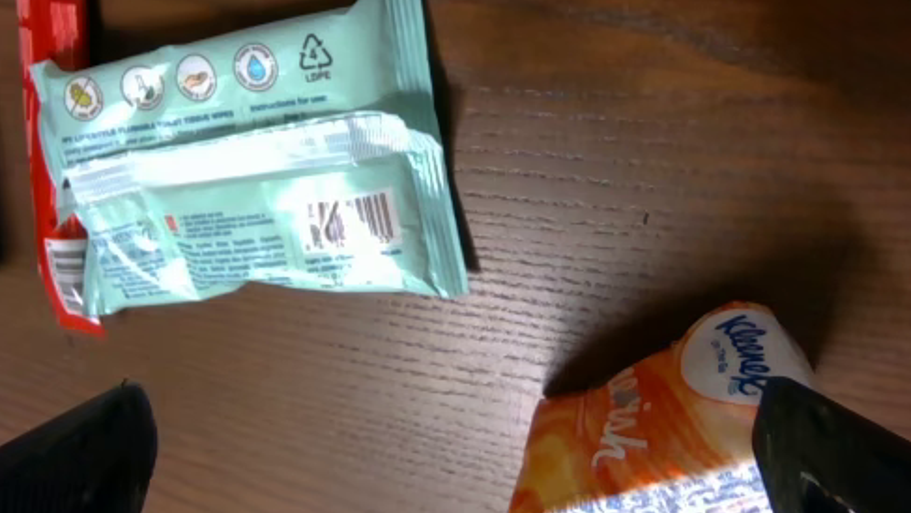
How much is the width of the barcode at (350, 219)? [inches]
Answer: 0.5
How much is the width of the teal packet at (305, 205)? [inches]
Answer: 1.7
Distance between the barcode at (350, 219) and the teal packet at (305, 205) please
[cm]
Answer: 1.3
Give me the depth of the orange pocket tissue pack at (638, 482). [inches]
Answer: 4.9
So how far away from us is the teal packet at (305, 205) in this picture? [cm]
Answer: 16.9
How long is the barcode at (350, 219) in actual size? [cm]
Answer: 2.5
